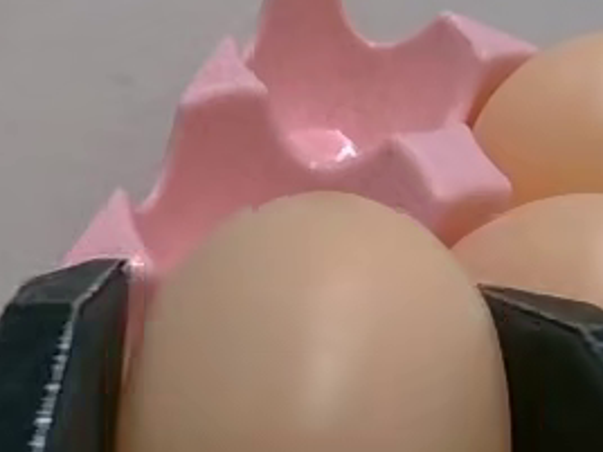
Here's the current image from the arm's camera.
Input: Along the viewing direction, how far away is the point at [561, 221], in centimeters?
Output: That's 13.1 cm.
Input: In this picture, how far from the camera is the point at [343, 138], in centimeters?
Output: Close to 18.1 cm.
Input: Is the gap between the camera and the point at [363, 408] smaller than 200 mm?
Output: Yes.
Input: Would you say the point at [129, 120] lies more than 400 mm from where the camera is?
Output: No.
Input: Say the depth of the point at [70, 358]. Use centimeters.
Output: About 7.1 cm from the camera.
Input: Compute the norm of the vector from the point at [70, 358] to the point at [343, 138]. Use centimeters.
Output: I get 11.6 cm.
